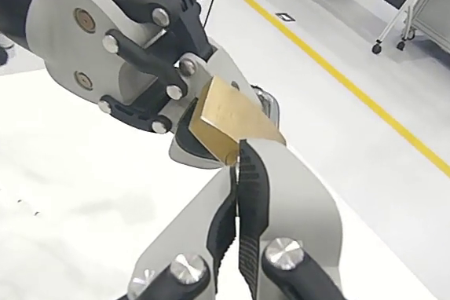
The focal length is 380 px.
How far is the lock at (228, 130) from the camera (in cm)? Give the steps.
Physical size ≈ 3.2 cm
Edges: (209, 150), (255, 104)
Size in pixels = √((255 − 209)² + (150 − 104)²) = 65 px
Depth = focal length × physical size ÷ size in pixels = 380 × 3.2 ÷ 65 = 18.7 cm
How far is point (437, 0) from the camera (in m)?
2.889
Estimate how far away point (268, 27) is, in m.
2.550
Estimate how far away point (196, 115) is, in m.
0.176
